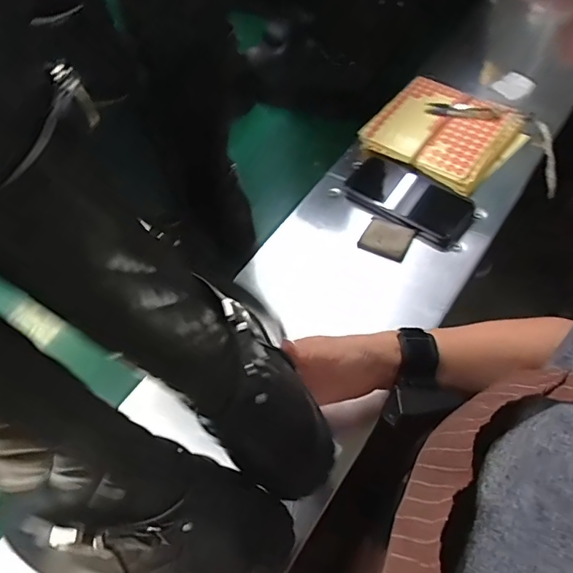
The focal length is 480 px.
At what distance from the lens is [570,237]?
4.432 feet

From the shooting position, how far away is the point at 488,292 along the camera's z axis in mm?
1324

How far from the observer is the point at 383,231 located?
617mm

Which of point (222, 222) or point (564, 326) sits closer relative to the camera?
point (564, 326)

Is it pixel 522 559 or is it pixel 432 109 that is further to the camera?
pixel 432 109

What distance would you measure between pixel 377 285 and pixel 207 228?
0.558m

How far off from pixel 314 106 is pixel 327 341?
52.8 cm

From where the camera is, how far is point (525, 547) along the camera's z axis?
23.3cm

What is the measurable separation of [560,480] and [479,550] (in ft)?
0.205

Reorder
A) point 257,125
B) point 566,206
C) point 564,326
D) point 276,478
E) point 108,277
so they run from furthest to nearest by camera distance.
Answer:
point 566,206 → point 257,125 → point 564,326 → point 276,478 → point 108,277

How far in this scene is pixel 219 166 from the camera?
0.573 m

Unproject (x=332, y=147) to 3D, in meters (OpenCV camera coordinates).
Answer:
(0.084, -0.251, 0.873)

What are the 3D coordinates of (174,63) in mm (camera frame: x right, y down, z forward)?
(-105, -211, 465)

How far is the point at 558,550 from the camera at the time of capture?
0.708 ft

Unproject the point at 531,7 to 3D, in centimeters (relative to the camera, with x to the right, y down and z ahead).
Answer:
(67.2, -76.2, 132.2)

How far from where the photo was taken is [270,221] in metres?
1.010

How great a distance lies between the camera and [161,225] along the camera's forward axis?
534mm

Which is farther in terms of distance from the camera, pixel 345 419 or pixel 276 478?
pixel 345 419

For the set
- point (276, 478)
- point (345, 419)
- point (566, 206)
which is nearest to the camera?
point (276, 478)

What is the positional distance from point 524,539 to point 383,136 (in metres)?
0.579

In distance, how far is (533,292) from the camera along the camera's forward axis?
1.299 metres

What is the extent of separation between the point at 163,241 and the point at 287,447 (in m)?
0.300
